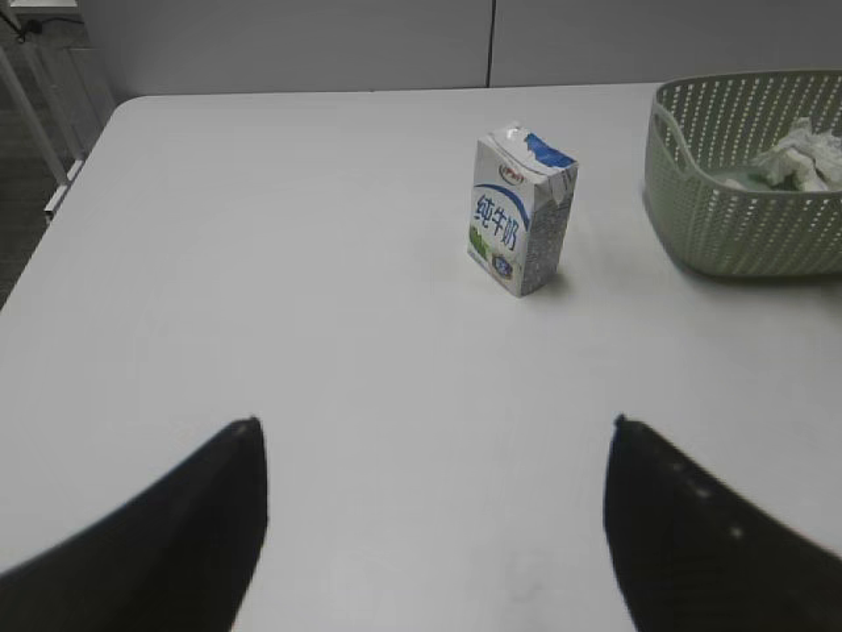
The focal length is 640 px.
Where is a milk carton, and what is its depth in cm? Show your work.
Pixel: (524, 178)
Endpoints: (503, 285), (532, 133)
Span in the image = sqrt((532 - 503)**2 + (285 - 133)**2) = 155 px
Real span ~ 11.3 cm
Depth = focal length * real span / span in the image = 640 * 11.3 / 155 = 46.7 cm
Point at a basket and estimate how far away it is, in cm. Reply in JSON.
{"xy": [712, 124], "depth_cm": 55.5}
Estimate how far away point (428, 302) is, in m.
0.487
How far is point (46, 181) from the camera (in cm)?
206.5
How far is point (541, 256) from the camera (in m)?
0.470
